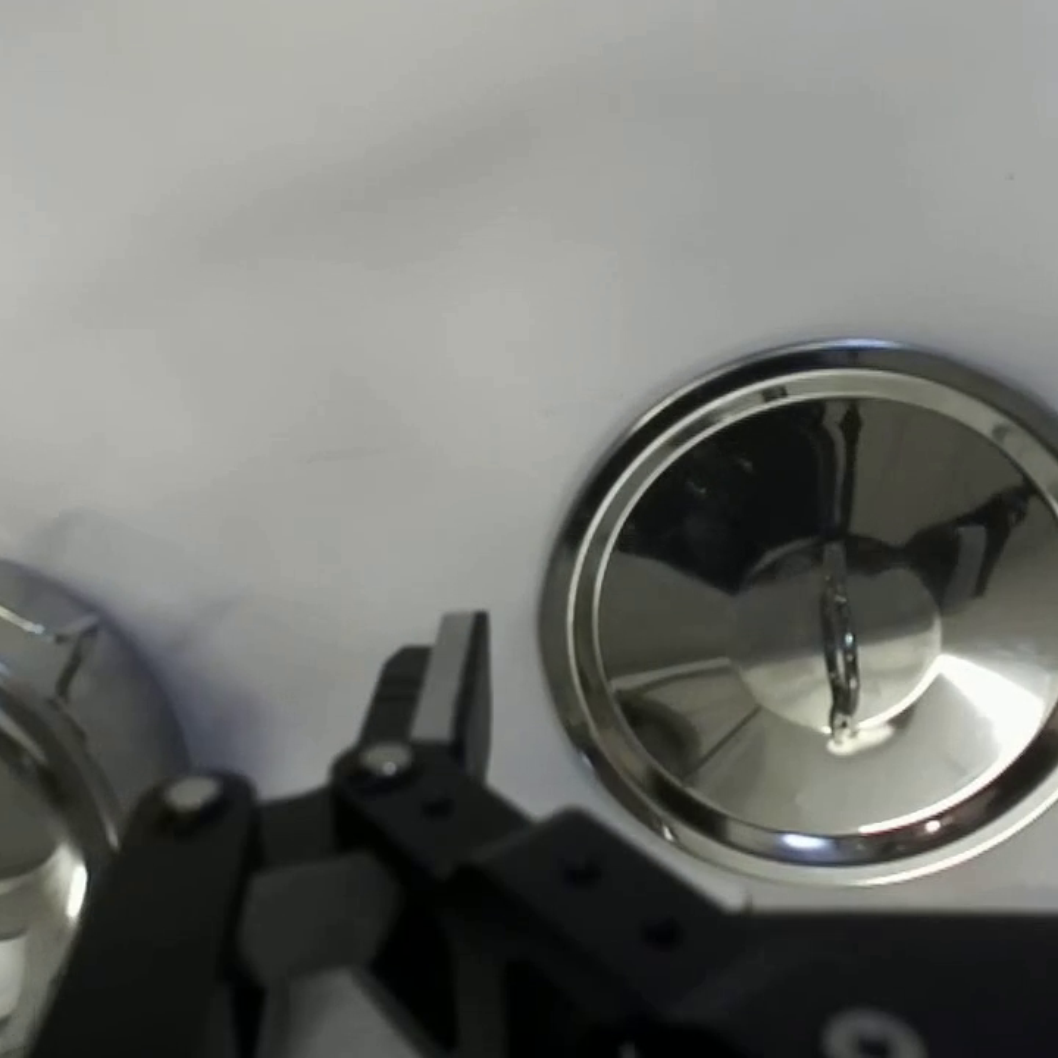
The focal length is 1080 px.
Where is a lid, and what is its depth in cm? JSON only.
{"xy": [847, 553], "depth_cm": 18.3}
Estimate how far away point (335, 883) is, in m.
0.110
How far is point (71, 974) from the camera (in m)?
0.085
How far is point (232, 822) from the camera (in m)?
0.103
